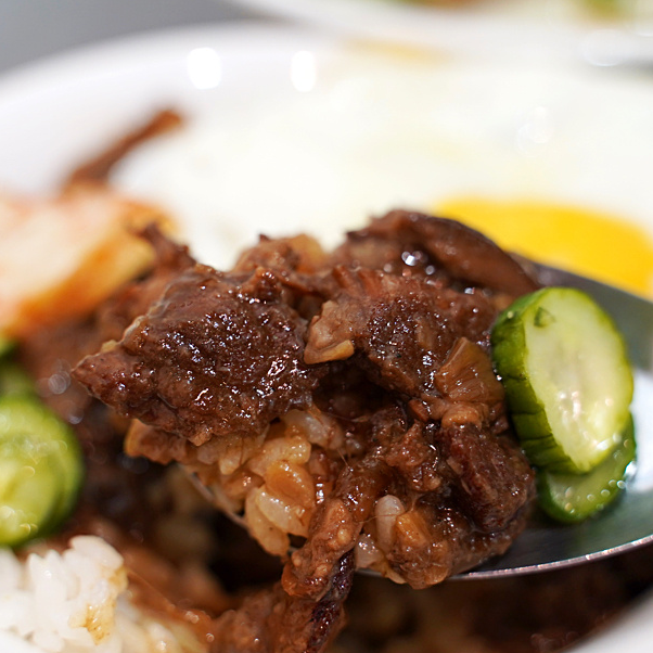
the beef chunk at pixel (207,358) - width (inches):
0.9
depth of the beef chunk at pixel (207,358) (inches):
4.4
